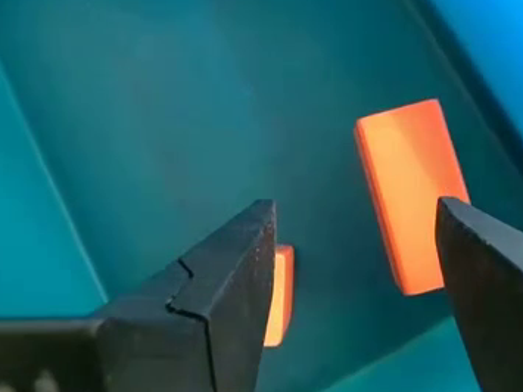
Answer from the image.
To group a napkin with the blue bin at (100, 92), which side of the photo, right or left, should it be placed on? left
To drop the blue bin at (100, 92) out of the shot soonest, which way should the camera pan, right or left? right
